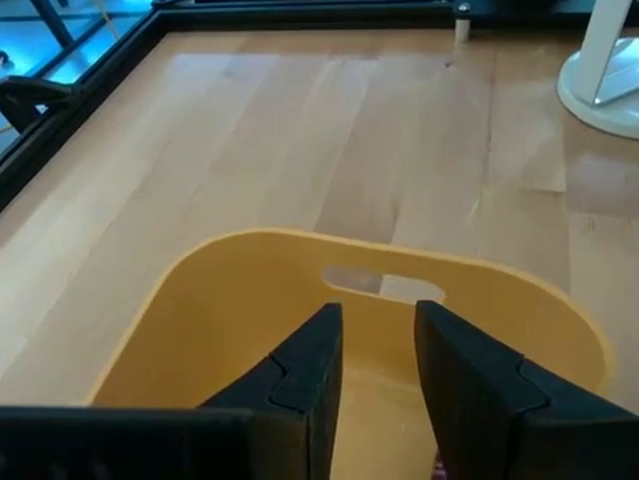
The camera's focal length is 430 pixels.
Input: What's the range from the camera to the yellow tray at column 229, row 287? Reply in plain English.
Output: Roughly 18 centimetres from the viewpoint.
Input: distance from camera to the spot at column 424, row 111? Reply in plain English.
Output: That's 33 centimetres.
Input: Tell me the distance between the camera and the spot at column 169, row 20. Reply in plain English.
Output: 48 centimetres from the camera.
Input: Tell me how far into the scene the spot at column 357, row 440 sits, measured from the camera. Reply in plain English.
Output: Roughly 19 centimetres.
Input: Distance of the spot at column 93, row 254 from the lens? Reply in plain English.
Output: Its depth is about 29 centimetres.
Input: Find the distance between the spot at column 579, row 99 and the camera. Reply in plain English.
Output: 29 centimetres from the camera.
Input: Let me know the depth of the spot at column 99, row 187. Reply in plain English.
Output: The depth is 33 centimetres.
Input: Let me check the distance from the yellow tray at column 229, row 287 to the spot at column 424, row 111. Reply in plain English.
Output: The distance is about 22 centimetres.
